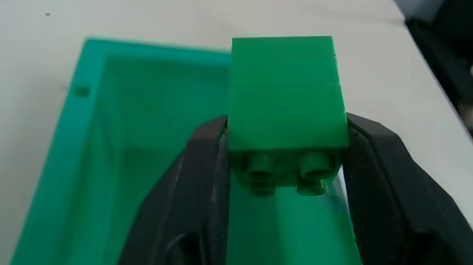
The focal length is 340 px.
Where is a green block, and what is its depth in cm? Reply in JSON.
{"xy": [287, 121], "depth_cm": 8.8}
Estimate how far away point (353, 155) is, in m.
0.08
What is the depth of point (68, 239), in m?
0.12
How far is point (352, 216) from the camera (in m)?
0.09
